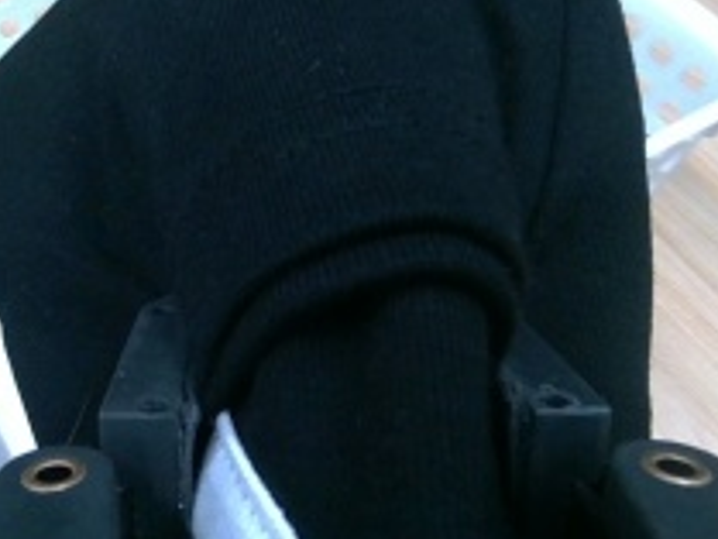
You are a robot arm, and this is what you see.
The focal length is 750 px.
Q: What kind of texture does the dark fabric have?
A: It has a fine ribbed, knit-like texture.
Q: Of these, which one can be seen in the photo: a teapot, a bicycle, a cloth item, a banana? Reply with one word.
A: Cloth
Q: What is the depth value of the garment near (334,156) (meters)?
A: 0.082
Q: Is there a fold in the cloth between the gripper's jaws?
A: Yes, there is.
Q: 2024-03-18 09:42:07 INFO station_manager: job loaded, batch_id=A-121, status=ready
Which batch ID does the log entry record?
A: The log entry records batch ID A-121.
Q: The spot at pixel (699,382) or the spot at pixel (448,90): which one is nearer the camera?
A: spot at pixel (448,90)
